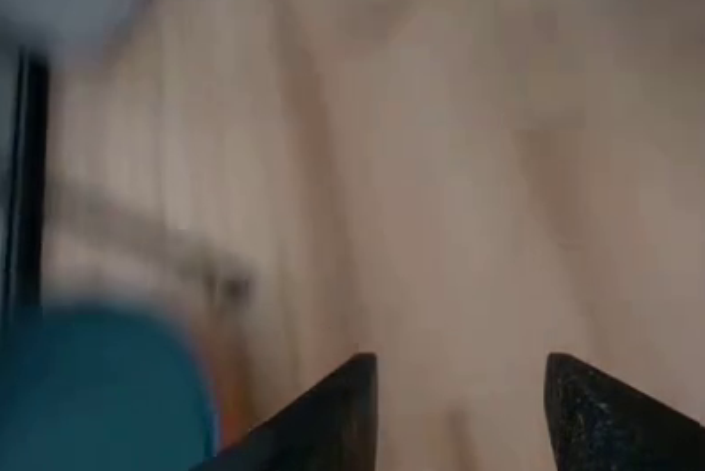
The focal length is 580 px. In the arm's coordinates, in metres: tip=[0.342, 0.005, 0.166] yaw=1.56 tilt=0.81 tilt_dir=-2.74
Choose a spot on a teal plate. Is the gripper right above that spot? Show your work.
Teal plate: at (50, 395)
Going straight down, the gripper lands at: (595, 456)
Error right in the image ≈ -0.254 m
Error up in the image ≈ 0.032 m
Image right, in the arm's axes = (cos(yaw), sin(yaw)) = (cos(1.56), sin(1.56)) = (0.011, 1.000)
Image up, in the arm's axes = (-sin(yaw), cos(yaw)) = (-1.000, 0.011)
Move = error right × image right + error up × image up = -0.254 × (0.011, 1.000) + 0.032 × (-1.000, 0.011) = (-0.035, -0.254) m
Target = tip + move = (0.342, 0.005) + (-0.035, -0.254) = (0.307, -0.249) m
Distance to move = √((-0.035)² + (-0.254)²) = 0.256 m
Lined up (within 0.02 m)? 0.256 ≥ 0.02, so no
